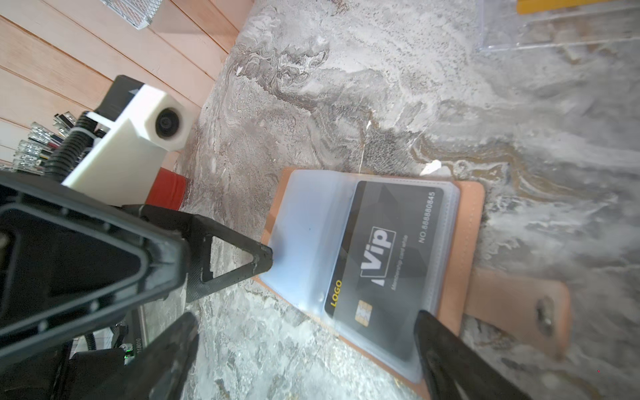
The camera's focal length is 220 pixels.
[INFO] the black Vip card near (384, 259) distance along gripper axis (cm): 4.1
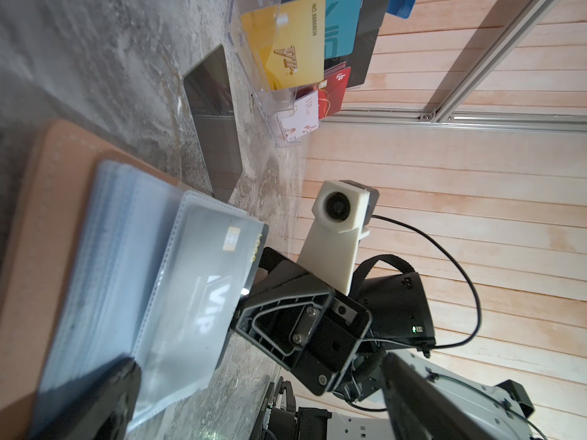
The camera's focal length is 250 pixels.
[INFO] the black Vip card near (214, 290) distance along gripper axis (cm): 3.2
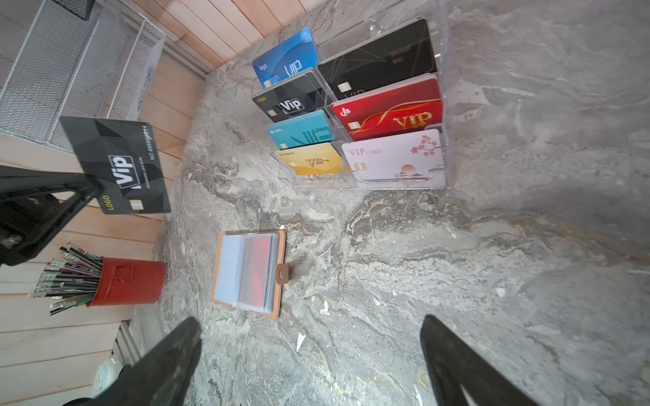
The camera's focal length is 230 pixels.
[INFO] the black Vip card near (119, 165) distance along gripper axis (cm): 11.2
